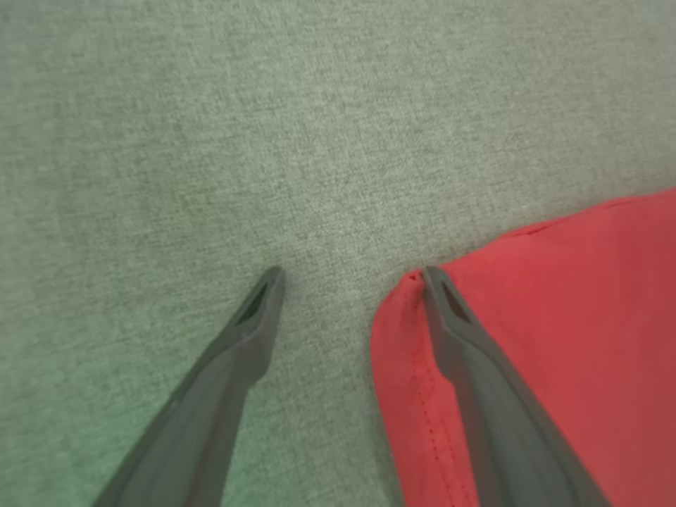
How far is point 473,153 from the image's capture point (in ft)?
0.37

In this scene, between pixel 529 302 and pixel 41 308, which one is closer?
pixel 41 308

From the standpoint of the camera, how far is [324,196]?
100 mm

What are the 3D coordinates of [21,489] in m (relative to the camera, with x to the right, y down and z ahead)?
(-0.075, 0.056, 0.075)

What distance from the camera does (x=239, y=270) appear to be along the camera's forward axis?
92 millimetres

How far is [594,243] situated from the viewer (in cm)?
11.9

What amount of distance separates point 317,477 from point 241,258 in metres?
0.07

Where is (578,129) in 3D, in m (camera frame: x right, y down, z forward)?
(0.094, -0.049, 0.129)

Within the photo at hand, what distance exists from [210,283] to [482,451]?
0.07m

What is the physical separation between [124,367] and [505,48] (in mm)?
160

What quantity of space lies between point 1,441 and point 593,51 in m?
0.24

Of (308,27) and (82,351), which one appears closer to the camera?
(82,351)

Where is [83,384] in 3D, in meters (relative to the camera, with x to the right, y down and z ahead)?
(-0.062, 0.032, 0.081)

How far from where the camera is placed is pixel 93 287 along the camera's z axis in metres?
0.08

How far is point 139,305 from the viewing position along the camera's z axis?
0.09m

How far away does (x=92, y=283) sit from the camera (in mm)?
83

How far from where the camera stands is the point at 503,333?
0.360ft

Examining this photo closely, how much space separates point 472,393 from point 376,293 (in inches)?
1.58

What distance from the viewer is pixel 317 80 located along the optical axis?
0.339 feet

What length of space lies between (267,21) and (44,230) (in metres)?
0.08
